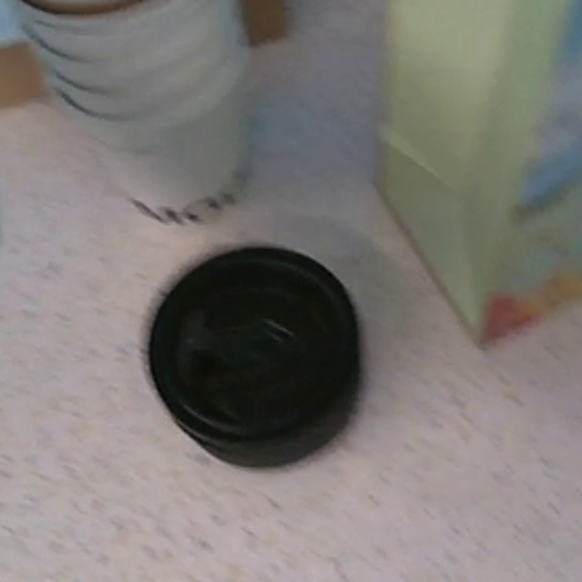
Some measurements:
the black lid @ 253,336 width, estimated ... 90 millimetres.
